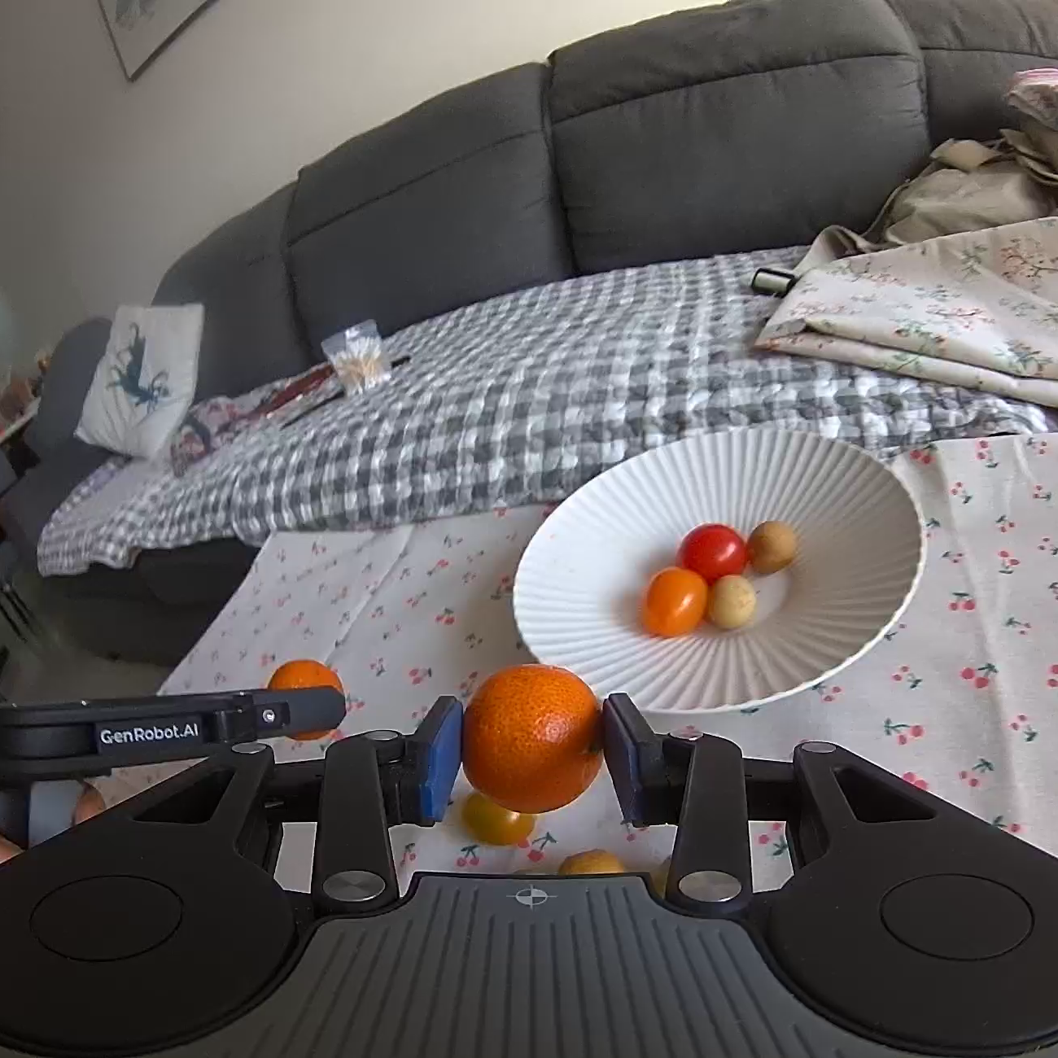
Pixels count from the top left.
In the camera view, which way is the bowl at (842, 481) from the orange tomato at (673, 601): left or right? Answer: Right
Check this for me: is the orange tomato at (673, 601) narrower than 7 centimetres? Answer yes or no. Answer: Yes
The red tomato at (712, 552) narrower than 2 centimetres? Answer yes or no. Answer: No
From the bowl at (842, 481) to the red tomato at (712, 552): what is the 3D move in camera-relative left/right, up/down and forward/back? Answer: Left by 8.0 centimetres, then down by 4.0 centimetres, then back by 0.0 centimetres
